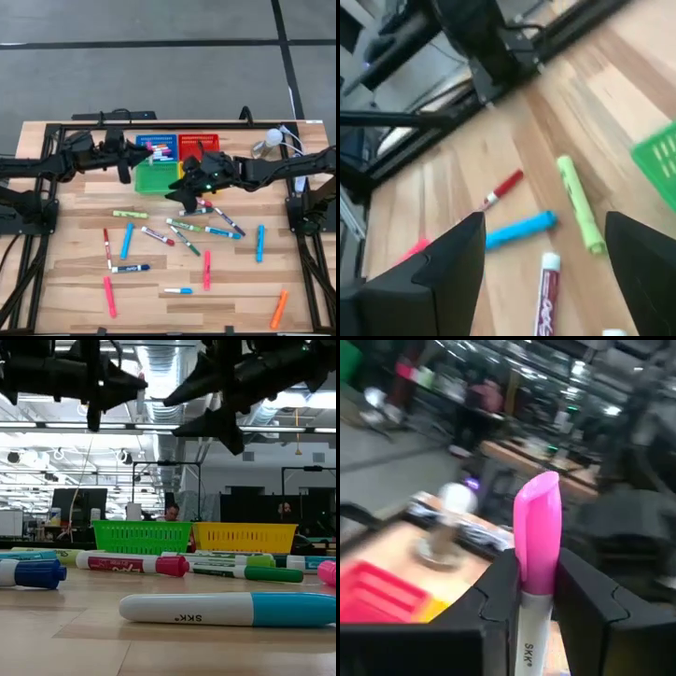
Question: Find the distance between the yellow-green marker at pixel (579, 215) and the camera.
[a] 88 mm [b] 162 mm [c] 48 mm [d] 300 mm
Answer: d

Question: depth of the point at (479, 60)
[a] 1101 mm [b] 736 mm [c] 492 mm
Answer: c

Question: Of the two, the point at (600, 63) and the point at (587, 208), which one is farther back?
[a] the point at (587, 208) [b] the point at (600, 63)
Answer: b

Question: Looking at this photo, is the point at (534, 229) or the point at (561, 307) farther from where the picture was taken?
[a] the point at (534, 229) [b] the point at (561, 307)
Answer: a

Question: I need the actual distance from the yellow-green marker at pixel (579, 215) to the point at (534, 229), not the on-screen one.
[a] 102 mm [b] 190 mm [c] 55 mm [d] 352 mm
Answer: c

